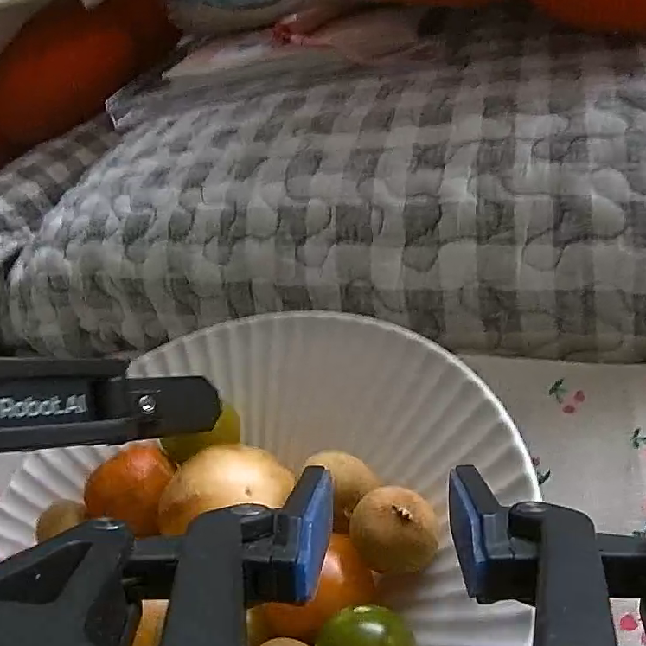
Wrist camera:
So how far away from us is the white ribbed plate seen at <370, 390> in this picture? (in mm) 221 mm
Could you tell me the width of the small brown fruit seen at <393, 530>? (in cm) 2.4 cm
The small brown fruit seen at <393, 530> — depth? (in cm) 16.7 cm
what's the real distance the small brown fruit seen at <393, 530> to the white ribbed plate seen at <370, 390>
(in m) 0.064 m
